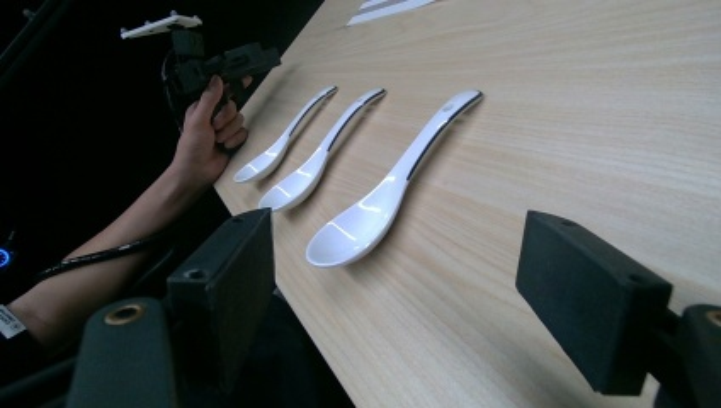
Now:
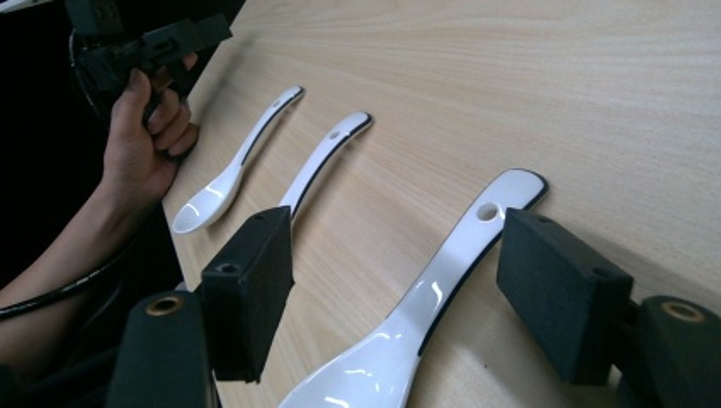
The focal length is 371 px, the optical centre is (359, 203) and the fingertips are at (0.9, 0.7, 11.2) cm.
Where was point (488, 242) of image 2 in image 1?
[444, 123]
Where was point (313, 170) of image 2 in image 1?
[342, 124]
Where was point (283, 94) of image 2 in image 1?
[320, 92]
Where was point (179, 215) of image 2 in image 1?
[239, 173]
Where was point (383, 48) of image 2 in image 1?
[394, 53]
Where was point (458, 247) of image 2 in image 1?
[428, 128]
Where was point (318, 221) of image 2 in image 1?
[347, 154]
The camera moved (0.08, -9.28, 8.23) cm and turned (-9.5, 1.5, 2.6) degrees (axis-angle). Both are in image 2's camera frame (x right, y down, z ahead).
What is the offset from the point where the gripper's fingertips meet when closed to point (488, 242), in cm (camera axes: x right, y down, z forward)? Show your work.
Same point in image 1: (444, 123)
Lens distortion: small
Without the rotation = (444, 123) rotated by (9.5, -1.5, -2.6) degrees = (433, 52)
Parallax in y = 52 - 242 = -190 px
Pixels from centre = 52 - 203 = -151 px
Depth = (focal length × move down - pixels from centre × move ahead) / parallax = (371 × (-9.28) - (-151) × 8.23) / (-190) = (-3442.88 - (-1242.73)) / (-190) = -2200.15 / (-190) = 11.6 cm
Right of the camera = (x - centre x) × depth / focal length = (488 - 359) × 11.6 / 371 = 4.0 cm
Down from the camera = (y - centre y) × depth / focal length = (242 - 203) × 11.6 / 371 = 1.2 cm
Offset = (right, down, depth) - fingertips = (4.0, 1.2, 11.6) - (0.9, 0.7, 11.2) = (3.1, 0.5, 0.4) cm
Between the fingers? maybe
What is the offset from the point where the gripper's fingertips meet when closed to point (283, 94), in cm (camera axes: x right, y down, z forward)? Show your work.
Same point in image 1: (320, 92)
Lens distortion: small
Without the rotation = (320, 92) rotated by (9.5, -1.5, -2.6) degrees = (300, 23)
Parallax in y = 23 - 94 = -71 px
Pixels from centre = 23 - 203 = -180 px
Depth = (focal length × move down - pixels from centre × move ahead) / parallax = (371 × (-9.28) - (-180) × 8.23) / (-71) = (-3442.88 - (-1481.4)) / (-71) = -1961.48 / (-71) = 27.6 cm
Right of the camera = (x - centre x) × depth / focal length = (283 - 359) × 27.6 / 371 = -5.7 cm
Down from the camera = (y - centre y) × depth / focal length = (94 - 203) × 27.6 / 371 = -8.1 cm
Offset = (right, down, depth) - fingertips = (-5.7, -8.1, 27.6) - (0.9, 0.7, 11.2) = (-6.6, -8.8, 16.4) cm
Between the fingers? no
